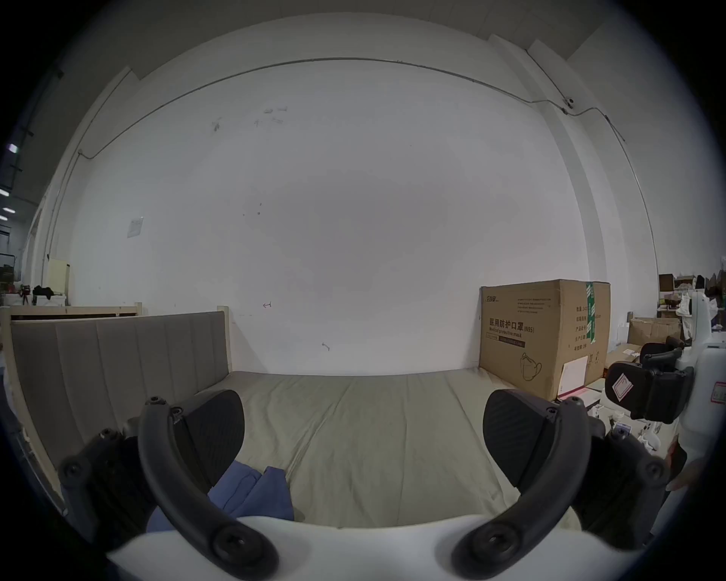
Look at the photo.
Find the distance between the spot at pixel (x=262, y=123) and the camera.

116.7 cm.

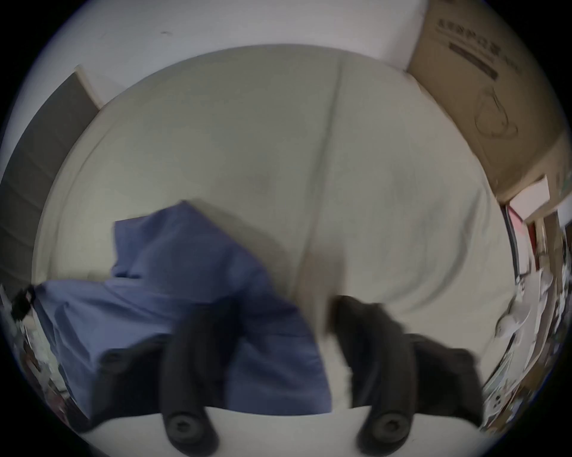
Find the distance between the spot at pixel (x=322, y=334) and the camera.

10.2 cm.

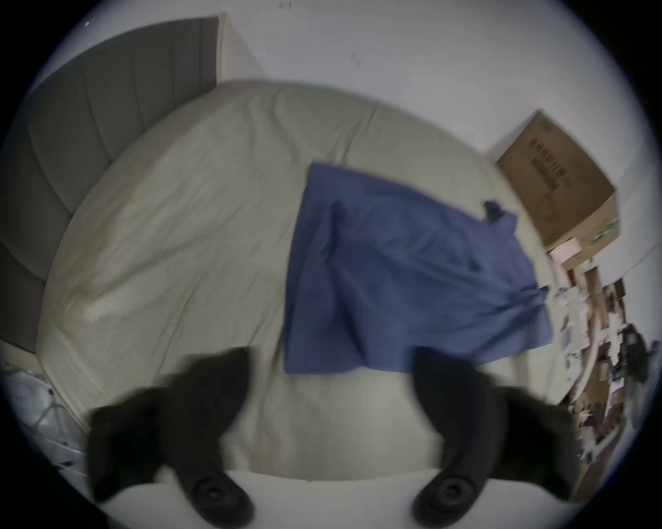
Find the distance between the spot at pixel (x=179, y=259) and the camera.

18.1 cm.

